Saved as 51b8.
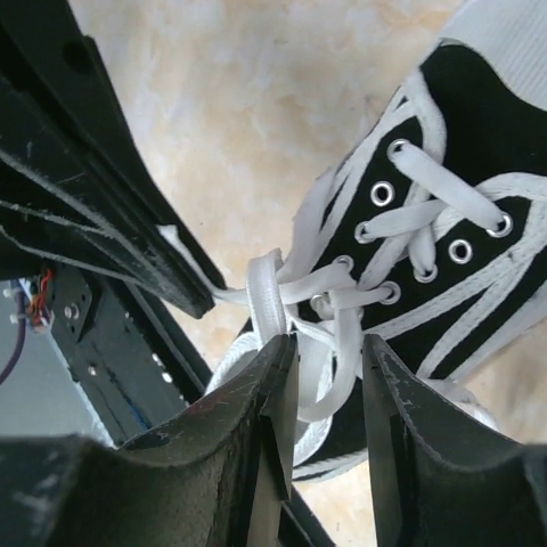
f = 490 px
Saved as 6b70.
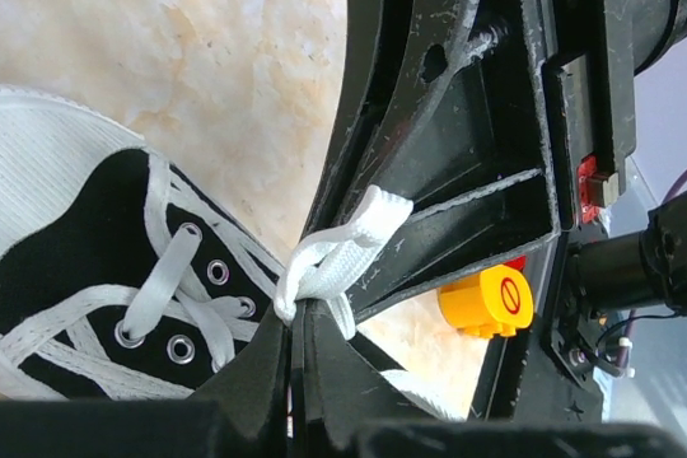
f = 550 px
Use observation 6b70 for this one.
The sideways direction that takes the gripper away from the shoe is right.
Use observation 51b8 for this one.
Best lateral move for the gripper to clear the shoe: left.
